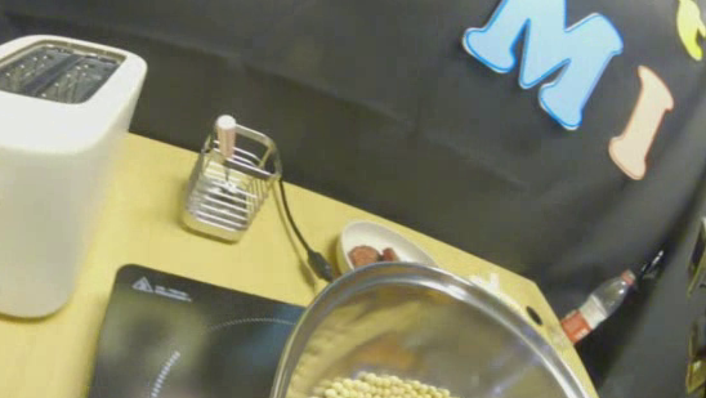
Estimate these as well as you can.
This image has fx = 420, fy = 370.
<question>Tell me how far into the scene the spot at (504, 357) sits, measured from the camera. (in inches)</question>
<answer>The spot at (504, 357) sits 11.3 in from the camera.</answer>
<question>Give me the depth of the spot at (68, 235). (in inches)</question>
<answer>The depth of the spot at (68, 235) is 8.0 in.</answer>
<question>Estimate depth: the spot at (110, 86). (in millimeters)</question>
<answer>Looking through the camera, the spot at (110, 86) is about 246 mm away.</answer>
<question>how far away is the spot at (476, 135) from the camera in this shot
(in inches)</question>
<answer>The estimated depth of the spot at (476, 135) from the camera is 28.7 in.</answer>
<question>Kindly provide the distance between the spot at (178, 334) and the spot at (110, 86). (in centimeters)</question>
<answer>The spot at (178, 334) and the spot at (110, 86) are 20.5 cm apart.</answer>
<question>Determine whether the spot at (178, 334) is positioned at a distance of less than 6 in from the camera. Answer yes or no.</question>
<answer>No.</answer>
